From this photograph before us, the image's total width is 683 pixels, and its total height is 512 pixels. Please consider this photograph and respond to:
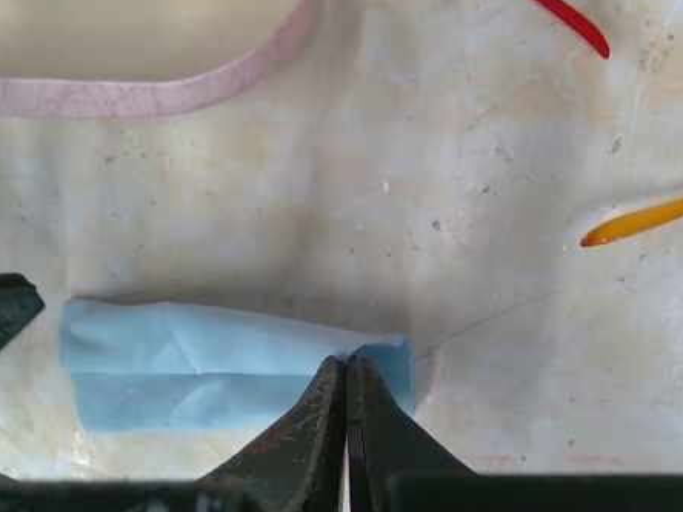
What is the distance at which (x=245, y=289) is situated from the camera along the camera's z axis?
0.200m

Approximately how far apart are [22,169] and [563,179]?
0.193 meters

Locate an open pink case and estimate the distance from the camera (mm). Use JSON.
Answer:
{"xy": [105, 43], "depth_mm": 206}

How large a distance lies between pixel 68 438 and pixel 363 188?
0.166 m

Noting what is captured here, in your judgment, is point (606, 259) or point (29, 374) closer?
point (606, 259)

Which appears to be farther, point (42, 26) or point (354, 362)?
point (42, 26)

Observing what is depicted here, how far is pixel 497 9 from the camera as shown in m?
0.156

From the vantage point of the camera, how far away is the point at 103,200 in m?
0.218

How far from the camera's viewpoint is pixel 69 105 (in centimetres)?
15.3

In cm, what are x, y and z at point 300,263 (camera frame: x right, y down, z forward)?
(-1.3, 0.3, 19.0)

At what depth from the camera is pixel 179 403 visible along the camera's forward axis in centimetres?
21.0

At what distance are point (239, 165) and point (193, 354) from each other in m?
0.064

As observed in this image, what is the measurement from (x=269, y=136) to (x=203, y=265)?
0.164ft

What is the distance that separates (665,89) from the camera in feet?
0.469

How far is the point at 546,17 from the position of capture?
15.1 cm

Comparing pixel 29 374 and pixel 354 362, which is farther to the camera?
pixel 29 374

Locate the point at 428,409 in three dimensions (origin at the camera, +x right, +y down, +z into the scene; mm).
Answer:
(26, 47, 181)

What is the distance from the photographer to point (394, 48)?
168mm
